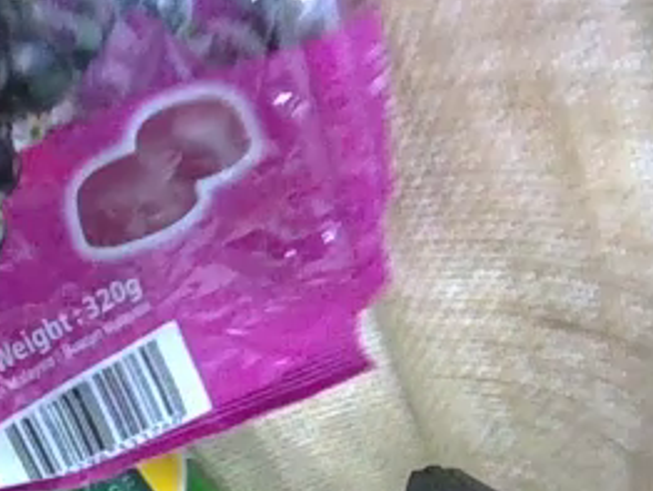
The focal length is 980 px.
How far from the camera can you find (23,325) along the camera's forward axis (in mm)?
175

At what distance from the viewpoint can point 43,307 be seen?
0.175m

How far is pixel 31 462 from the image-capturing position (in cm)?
18.5

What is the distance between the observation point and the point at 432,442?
0.265 m

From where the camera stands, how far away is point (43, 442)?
0.604 feet

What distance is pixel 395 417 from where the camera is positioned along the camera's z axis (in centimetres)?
27.3
